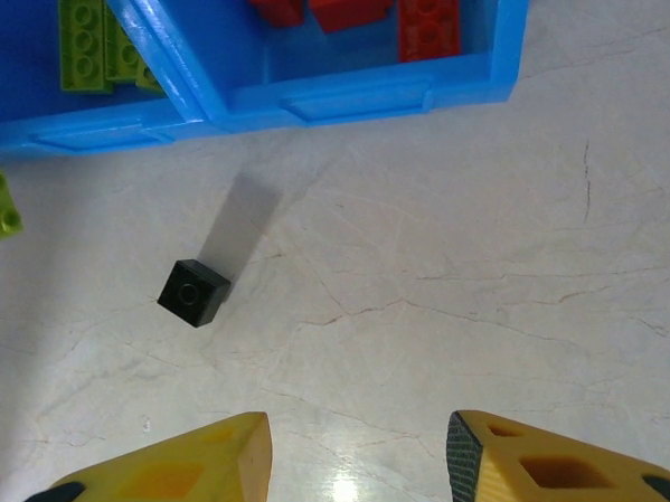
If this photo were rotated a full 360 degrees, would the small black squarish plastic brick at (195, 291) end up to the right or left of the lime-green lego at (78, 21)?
right
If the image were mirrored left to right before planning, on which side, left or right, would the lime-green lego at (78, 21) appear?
right
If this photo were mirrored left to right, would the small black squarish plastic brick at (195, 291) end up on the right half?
yes
